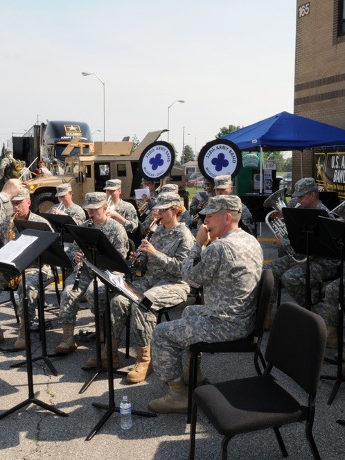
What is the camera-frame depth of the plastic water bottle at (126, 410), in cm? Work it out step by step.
Opposite edges: (124, 395), (125, 430)
Physical size parallel to the image plane ~ 26.6 cm
Apparent size = sqrt((125 - 124)**2 + (430 - 395)**2) = 35 px
Focal length ~ 510 px
Distance from the camera = focal length * physical size / apparent size = 510 * 26.6 / 35 = 387.6 cm
